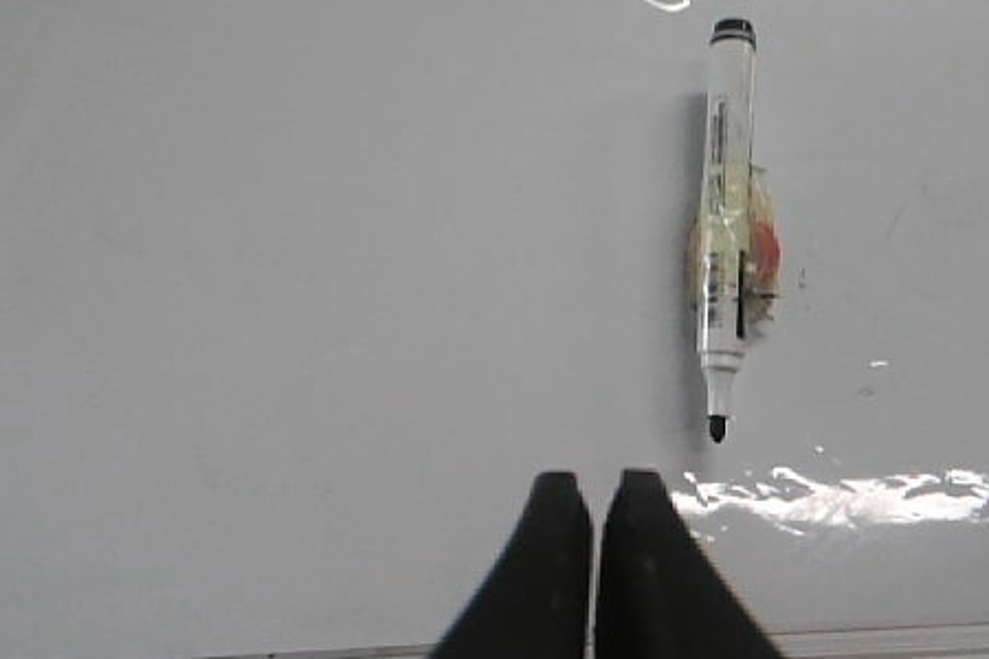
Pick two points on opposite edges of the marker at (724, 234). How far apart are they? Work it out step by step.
True size ≈ 13.6 cm
Edges: (720, 440), (730, 18)
Size in pixels = √((730 - 720)² + (440 - 18)²) = 422 px
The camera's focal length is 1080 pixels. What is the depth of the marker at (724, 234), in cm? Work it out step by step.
Depth = focal length × true size / size in pixels = 1080 × 13.6 / 422 = 34.8 cm
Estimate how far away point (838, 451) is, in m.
0.340
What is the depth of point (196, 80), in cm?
37.3
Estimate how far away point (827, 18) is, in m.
0.388
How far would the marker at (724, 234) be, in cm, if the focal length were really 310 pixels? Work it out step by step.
Depth = focal length × true size / size in pixels = 310 × 13.6 / 422 = 10.0 cm
